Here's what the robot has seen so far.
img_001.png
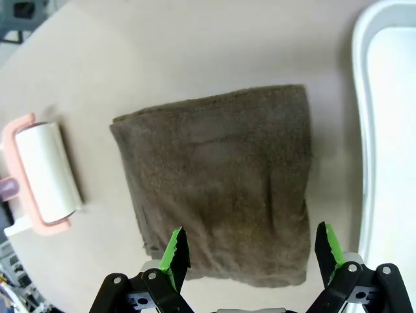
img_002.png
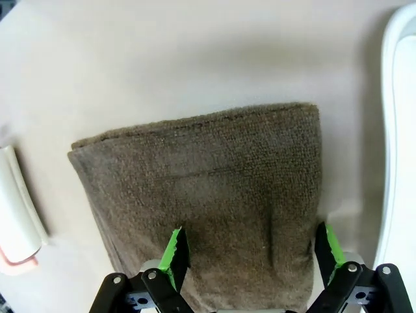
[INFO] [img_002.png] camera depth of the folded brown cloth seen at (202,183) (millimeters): 138
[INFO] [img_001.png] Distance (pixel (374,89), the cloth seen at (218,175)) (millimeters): 131
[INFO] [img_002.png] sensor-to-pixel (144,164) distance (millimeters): 142
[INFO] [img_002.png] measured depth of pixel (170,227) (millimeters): 151
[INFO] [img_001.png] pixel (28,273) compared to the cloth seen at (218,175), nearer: cloth seen at (218,175)
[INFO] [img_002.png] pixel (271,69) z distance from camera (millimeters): 116
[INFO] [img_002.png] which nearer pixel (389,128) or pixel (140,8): pixel (389,128)
